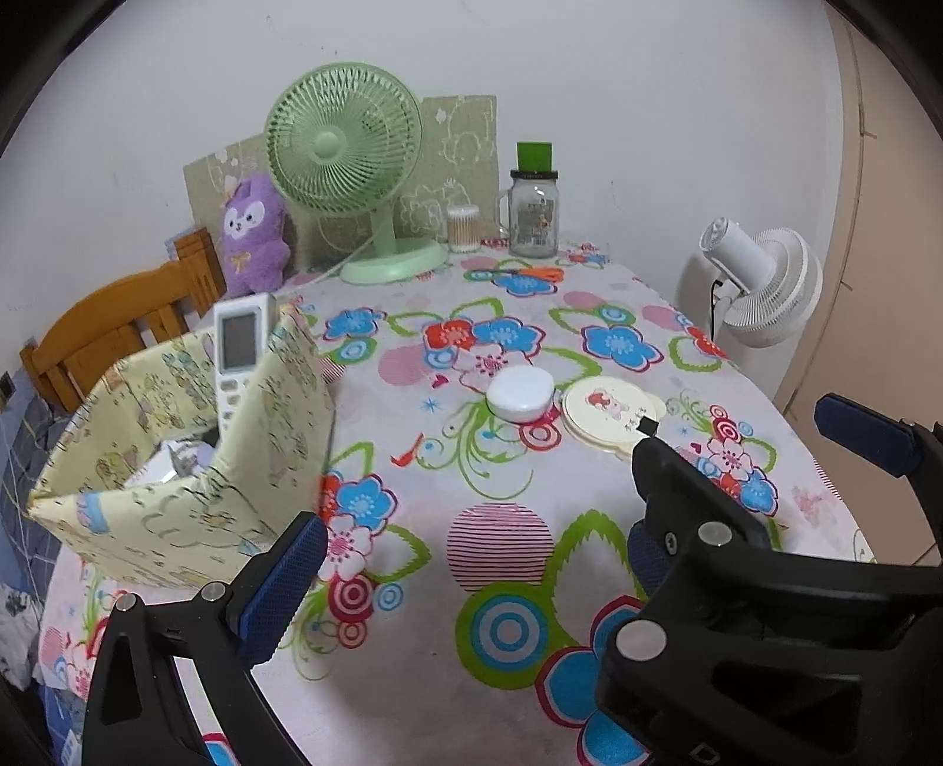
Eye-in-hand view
To place a cup beside the cream bear-eared disc on the side away from the purple plush, should it go right or left of the cream bear-eared disc in the image?
A) right B) left
A) right
Under the convention that brightness falls off with distance from the lens in a depth image, which object shows up more dimly, the white remote control or the green desk fan?
A) the white remote control B) the green desk fan
B) the green desk fan
If a function returns true when its first argument is farther from the camera, does `check(the green desk fan, the white remote control)` return true?
A) no B) yes
B) yes
